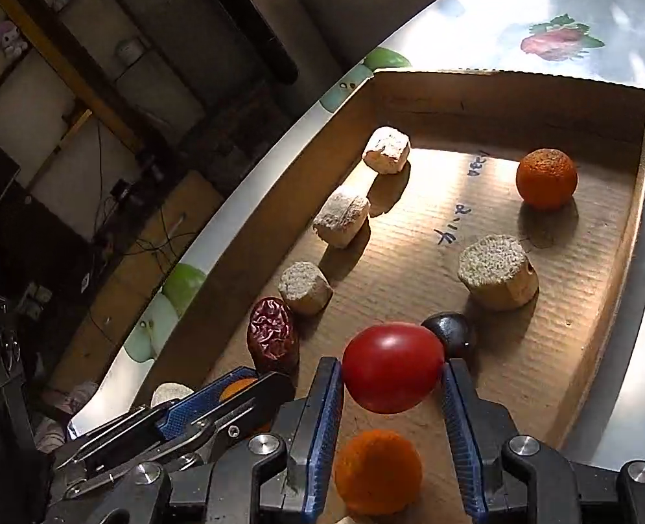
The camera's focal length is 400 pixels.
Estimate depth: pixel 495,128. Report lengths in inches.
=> 8.9 in.
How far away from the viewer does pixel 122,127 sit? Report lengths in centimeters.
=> 163.2 cm.
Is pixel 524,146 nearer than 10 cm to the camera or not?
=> No.
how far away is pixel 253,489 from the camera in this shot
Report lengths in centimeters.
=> 6.6 cm.
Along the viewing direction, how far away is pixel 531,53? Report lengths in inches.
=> 10.2 in.
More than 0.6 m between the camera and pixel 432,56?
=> No.
